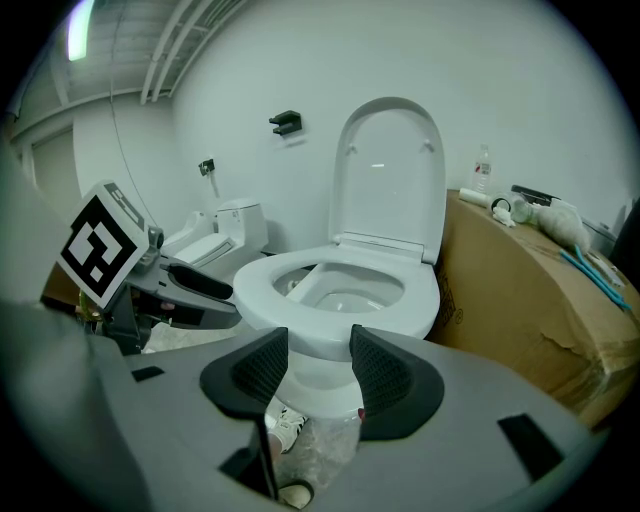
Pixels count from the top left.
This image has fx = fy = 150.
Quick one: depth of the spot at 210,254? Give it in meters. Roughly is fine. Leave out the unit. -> 0.73
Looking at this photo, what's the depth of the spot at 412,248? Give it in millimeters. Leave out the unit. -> 443
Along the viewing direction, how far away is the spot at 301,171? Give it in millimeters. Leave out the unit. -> 853
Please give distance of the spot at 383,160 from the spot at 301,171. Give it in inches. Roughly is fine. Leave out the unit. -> 22
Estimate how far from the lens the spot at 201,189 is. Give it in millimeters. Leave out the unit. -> 1501
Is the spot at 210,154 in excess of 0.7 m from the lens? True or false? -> true
